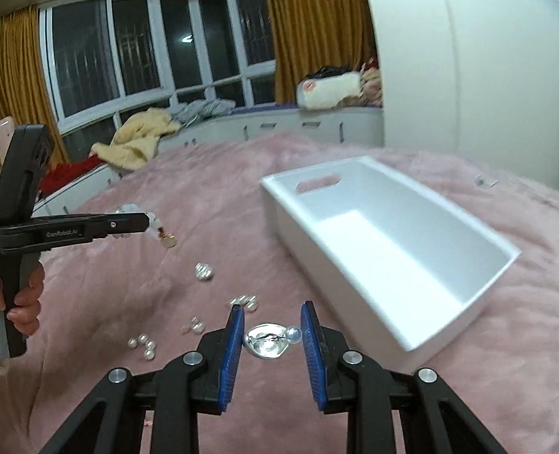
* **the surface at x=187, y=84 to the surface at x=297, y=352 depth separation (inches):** 83.5
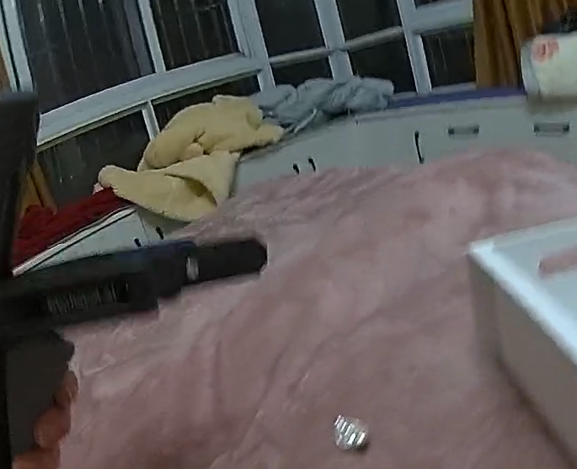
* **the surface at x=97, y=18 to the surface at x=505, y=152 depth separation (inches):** 55.4
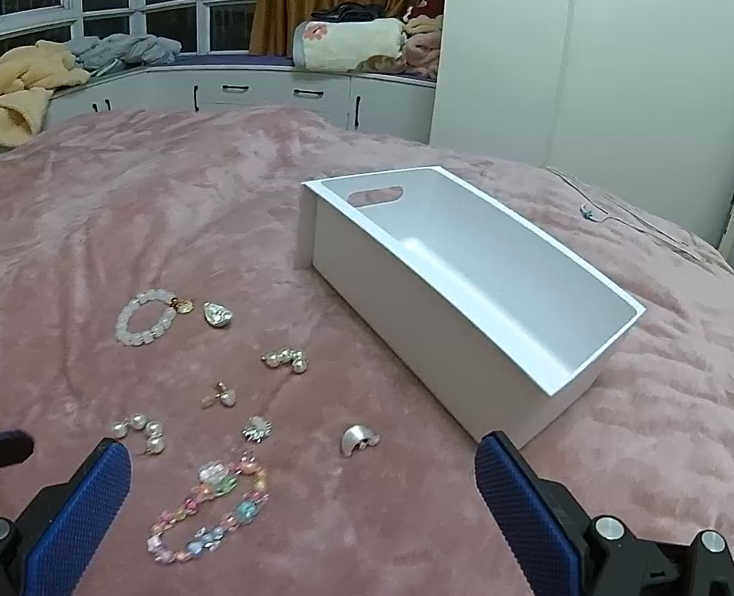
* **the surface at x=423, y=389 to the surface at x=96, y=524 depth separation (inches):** 10.7
